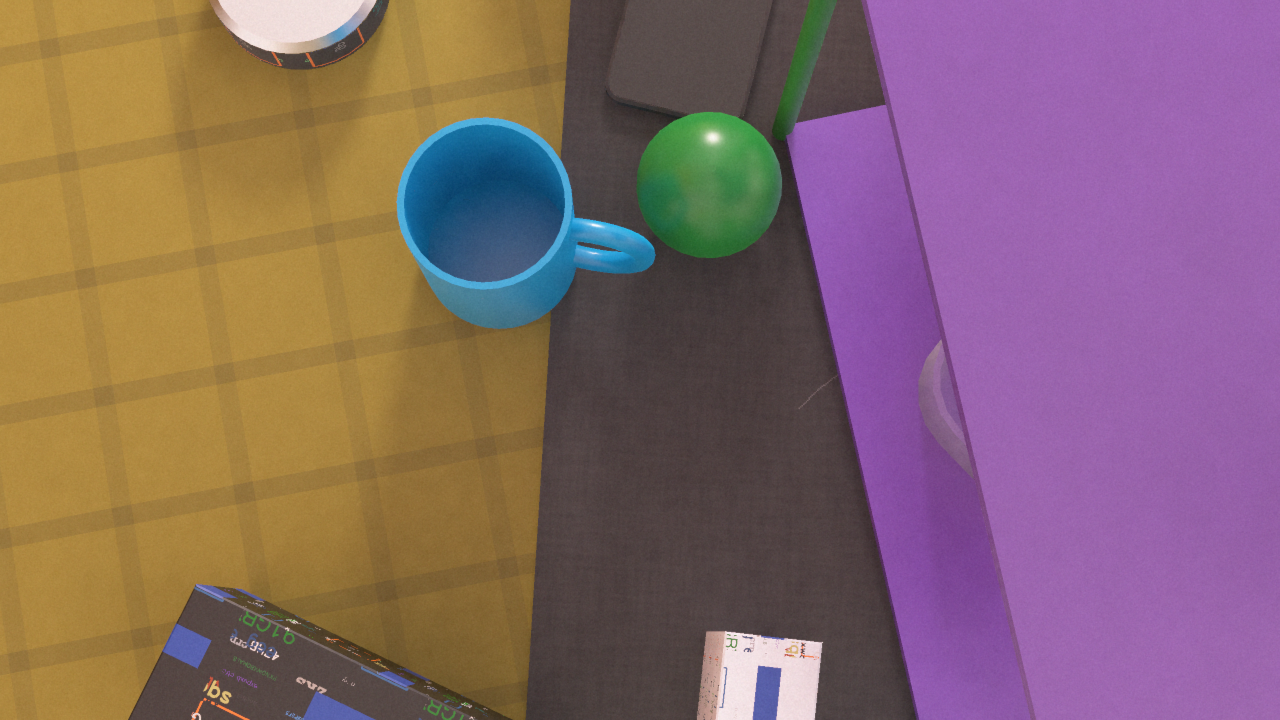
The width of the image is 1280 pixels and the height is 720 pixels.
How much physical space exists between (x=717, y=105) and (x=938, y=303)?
0.310 metres

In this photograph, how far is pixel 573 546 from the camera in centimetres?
91.1

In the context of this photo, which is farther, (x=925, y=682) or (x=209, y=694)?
(x=925, y=682)

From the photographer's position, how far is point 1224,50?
2.159 ft

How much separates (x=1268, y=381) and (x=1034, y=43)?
0.445 ft

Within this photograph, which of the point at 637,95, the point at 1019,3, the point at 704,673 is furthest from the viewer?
the point at 637,95

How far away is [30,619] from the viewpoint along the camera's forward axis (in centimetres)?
90.7

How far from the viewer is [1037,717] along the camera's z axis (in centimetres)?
62.7

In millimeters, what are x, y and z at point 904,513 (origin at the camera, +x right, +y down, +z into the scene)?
(122, 71, 905)

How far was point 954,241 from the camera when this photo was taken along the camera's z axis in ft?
2.127

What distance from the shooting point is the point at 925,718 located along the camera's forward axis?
0.893m

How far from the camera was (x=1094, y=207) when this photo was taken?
650mm

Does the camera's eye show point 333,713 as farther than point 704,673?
No

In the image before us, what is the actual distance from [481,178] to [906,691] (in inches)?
12.15

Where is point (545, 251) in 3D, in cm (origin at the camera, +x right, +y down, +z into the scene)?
(-4.4, -5.1, 92.6)

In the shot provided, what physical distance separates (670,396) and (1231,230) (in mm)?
332

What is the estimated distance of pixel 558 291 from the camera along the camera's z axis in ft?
2.959
